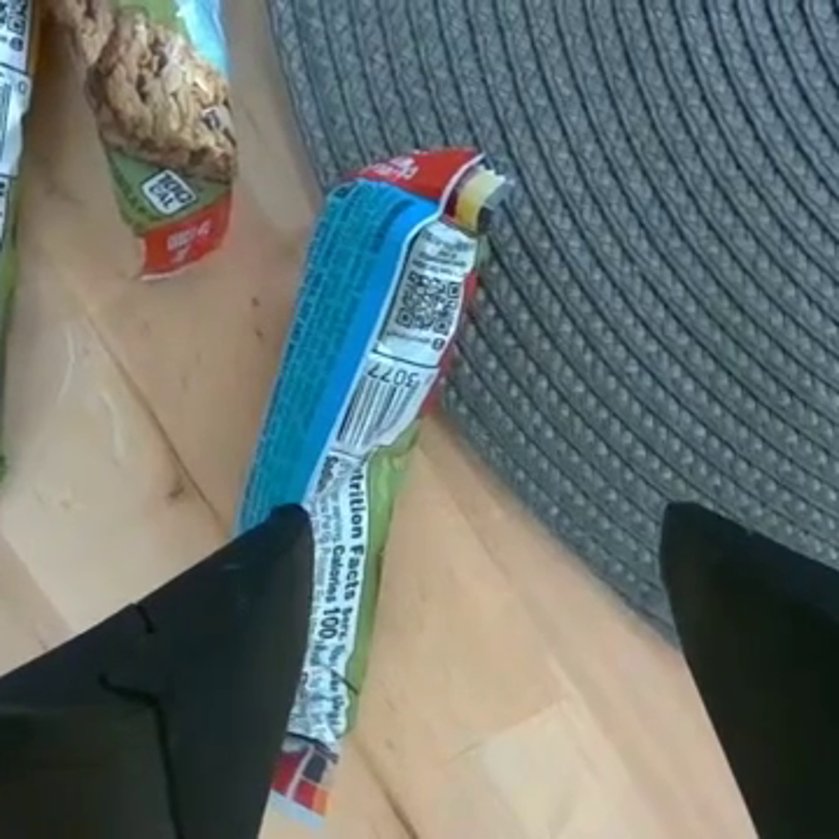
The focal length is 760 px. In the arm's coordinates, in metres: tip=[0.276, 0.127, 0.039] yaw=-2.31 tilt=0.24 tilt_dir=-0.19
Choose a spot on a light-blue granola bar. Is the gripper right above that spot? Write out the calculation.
Light-blue granola bar: pixel (367, 432)
Going straight down, the gripper lands at: (518, 470)
Error right in the image ≈ -0.026 m
Error up in the image ≈ 0.013 m
Image right, in the arm's axes = (cos(yaw), sin(yaw)) = (cos(-2.31), sin(-2.31)) = (-0.674, -0.739)
Image up, in the arm's axes = (-sin(yaw), cos(yaw)) = (0.739, -0.674)
Move = error right × image right + error up × image up = -0.026 × (-0.674, -0.739) + 0.013 × (0.739, -0.674) = (0.027, 0.010) m
Target = tip + move = (0.276, 0.127) + (0.027, 0.010) = (0.303, 0.137) m
Length of the move = √(0.027² + 0.010²) = 0.029 m
Lined up (within 0.02 m)? 0.029 ≥ 0.02, so no
